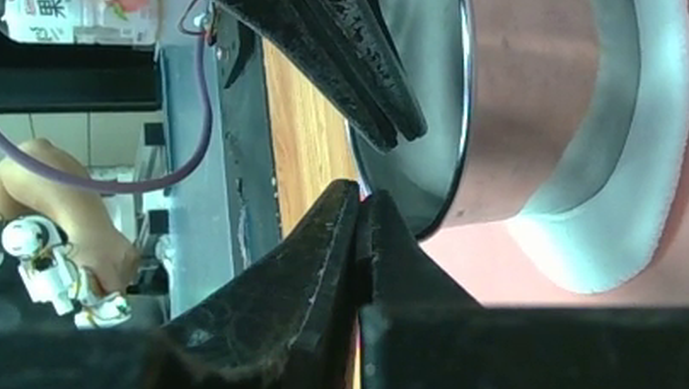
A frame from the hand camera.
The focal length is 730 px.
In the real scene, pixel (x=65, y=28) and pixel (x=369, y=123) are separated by 0.854 m, point to point.
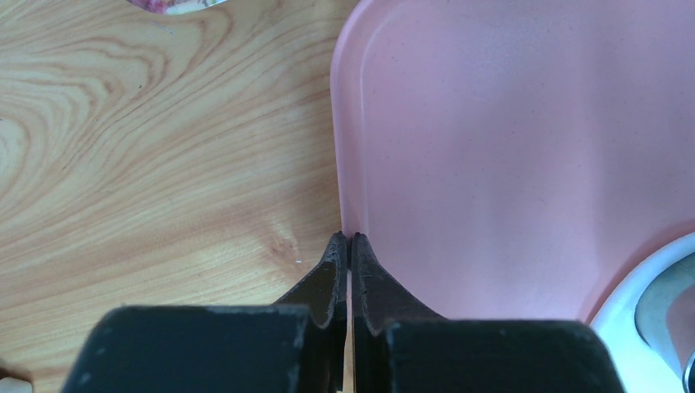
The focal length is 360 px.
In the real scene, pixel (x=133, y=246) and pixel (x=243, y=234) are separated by 0.056 m, point to point.
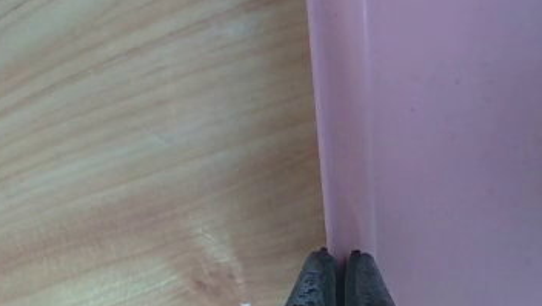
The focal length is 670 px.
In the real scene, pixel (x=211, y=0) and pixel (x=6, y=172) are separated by 0.065 m, point to point.
